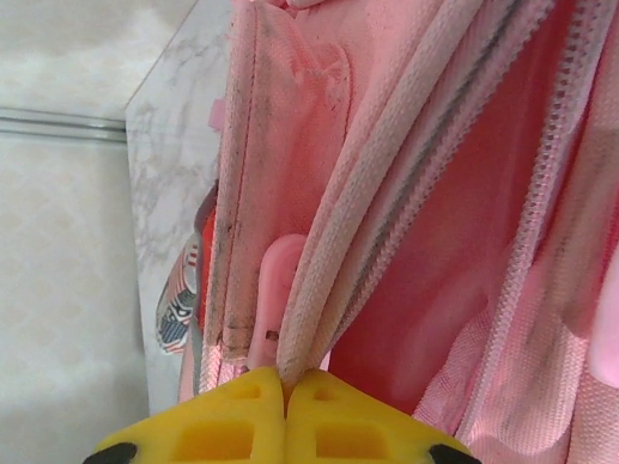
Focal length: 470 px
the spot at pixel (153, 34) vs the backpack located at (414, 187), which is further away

The spot at pixel (153, 34).

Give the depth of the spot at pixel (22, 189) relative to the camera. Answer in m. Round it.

0.65 meters.

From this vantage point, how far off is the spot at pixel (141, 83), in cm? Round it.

63 centimeters.

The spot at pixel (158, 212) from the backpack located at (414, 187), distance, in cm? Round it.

55 centimeters.

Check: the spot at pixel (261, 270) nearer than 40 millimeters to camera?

No.

